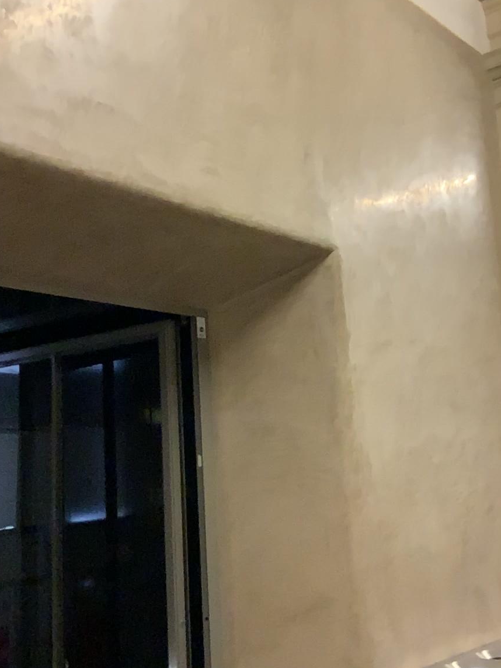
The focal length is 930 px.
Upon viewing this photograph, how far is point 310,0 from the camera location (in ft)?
13.2

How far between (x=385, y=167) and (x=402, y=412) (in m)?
1.15

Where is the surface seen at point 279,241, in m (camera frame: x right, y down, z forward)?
(0.12, -0.36, 3.64)

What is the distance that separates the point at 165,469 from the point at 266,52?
1.76 metres

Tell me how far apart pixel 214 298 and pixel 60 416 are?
99 cm

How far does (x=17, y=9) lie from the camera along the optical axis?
106 inches

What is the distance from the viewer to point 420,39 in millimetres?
4842

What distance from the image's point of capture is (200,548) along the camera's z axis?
3871 mm

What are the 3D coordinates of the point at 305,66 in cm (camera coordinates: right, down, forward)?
(24, -114, 390)

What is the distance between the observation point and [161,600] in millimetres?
3876

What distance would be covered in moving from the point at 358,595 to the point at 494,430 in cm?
155

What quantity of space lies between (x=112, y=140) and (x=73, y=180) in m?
0.21

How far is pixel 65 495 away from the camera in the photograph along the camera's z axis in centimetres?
428

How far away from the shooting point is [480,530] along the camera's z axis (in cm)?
450

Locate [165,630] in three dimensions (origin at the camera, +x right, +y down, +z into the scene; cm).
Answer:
(-34, 121, 384)

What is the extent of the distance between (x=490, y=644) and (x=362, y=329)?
1.62 meters

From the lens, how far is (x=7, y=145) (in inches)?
103

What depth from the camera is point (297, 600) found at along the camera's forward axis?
3704 millimetres
